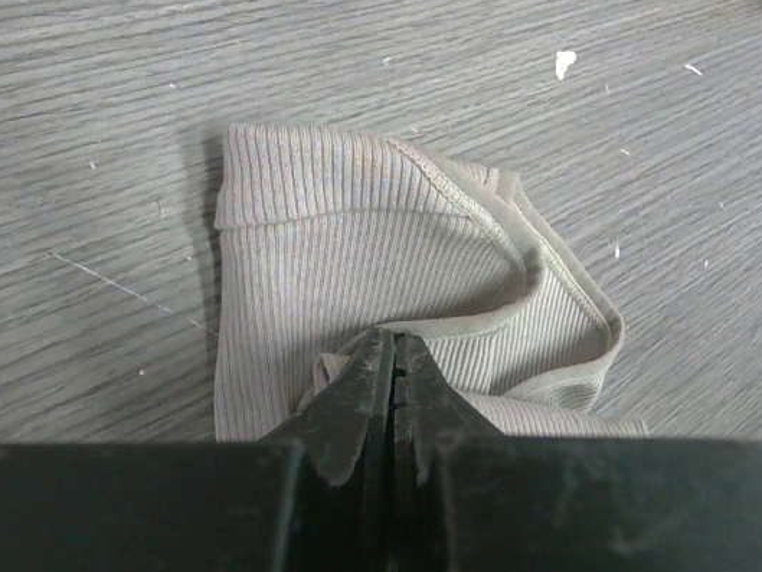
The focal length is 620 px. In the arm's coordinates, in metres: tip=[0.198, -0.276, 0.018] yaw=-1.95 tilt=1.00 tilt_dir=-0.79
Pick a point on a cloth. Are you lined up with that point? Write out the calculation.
Cloth: at (385, 235)
Spot straight below the gripper: (370, 346)
Gap right in the picture ≈ 0.000 m
Gap up in the picture ≈ 0.027 m
Picture right, in the arm's axes = (cos(yaw), sin(yaw)) = (cos(-1.95), sin(-1.95)) = (-0.370, -0.929)
Picture up, in the arm's axes = (-sin(yaw), cos(yaw)) = (0.929, -0.370)
Move = gap right × picture right + gap up × picture up = 0.000 × (-0.370, -0.929) + 0.027 × (0.929, -0.370) = (0.025, -0.010) m
New position = tip + move = (0.198, -0.276) + (0.025, -0.010) = (0.223, -0.286) m
Distance to move = √(0.025² + (-0.010)²) = 0.027 m
Lined up (within 0.02 m)? 0.027 ≥ 0.02, so no
